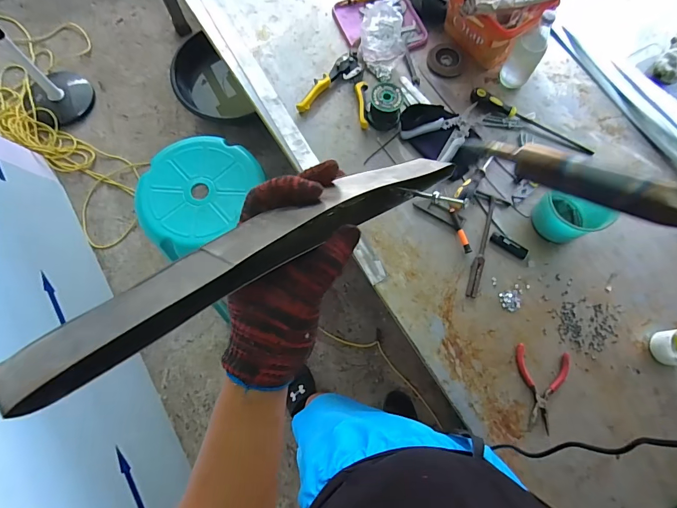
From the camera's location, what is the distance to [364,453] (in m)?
0.545

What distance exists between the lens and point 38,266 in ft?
4.184

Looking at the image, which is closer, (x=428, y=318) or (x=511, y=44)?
(x=428, y=318)

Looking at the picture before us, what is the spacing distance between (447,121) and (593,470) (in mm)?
731

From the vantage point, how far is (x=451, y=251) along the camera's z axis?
76.8cm

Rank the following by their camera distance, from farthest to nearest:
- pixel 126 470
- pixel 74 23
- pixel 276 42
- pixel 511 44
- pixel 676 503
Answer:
pixel 74 23
pixel 126 470
pixel 276 42
pixel 511 44
pixel 676 503

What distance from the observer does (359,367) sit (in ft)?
4.710

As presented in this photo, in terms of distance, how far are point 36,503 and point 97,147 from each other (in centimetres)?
136.3

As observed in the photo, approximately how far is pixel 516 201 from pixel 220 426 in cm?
73.0

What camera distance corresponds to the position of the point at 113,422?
106.9 centimetres

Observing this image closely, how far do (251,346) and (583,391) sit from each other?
698mm

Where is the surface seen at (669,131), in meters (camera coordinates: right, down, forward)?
(0.743, -0.273, 0.808)

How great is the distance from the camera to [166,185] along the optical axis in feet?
2.858

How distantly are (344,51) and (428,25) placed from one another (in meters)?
0.232

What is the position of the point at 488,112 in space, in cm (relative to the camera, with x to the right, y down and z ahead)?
(33.8, -31.7, 83.7)

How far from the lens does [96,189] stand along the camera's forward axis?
167.3 centimetres

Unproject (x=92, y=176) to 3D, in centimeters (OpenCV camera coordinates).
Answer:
(-101.4, -32.2, 167.8)

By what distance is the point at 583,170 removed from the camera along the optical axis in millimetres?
213

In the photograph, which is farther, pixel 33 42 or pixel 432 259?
pixel 33 42

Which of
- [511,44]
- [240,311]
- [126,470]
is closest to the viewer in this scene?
[240,311]

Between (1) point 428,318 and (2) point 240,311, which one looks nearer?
(2) point 240,311

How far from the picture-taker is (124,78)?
1.795 m

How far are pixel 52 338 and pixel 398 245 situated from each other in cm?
63.5
